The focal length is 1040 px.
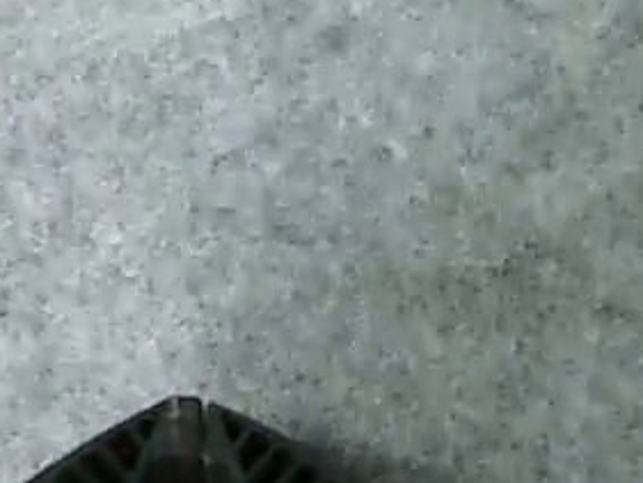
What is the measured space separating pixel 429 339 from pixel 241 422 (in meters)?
0.027

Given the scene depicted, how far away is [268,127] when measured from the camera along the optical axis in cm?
13.7

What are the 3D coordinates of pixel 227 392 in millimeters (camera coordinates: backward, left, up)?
(-135, 12, -20)

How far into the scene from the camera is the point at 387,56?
5.33 inches

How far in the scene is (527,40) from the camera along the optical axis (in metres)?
0.133

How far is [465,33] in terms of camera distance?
13.4cm

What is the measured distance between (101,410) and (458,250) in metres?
0.051

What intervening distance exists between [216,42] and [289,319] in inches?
1.51

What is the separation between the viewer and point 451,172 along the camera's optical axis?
0.436ft

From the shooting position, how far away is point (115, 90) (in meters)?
0.141

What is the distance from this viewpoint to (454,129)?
0.133m

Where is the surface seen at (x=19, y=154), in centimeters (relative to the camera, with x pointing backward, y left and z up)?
(-14.2, 4.2, 1.2)

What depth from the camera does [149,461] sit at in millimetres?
112

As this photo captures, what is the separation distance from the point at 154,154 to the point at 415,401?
0.047m

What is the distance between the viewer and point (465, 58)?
0.439 ft

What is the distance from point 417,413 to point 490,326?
0.014 metres

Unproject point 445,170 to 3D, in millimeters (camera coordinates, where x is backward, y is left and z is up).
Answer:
(-133, -16, 9)
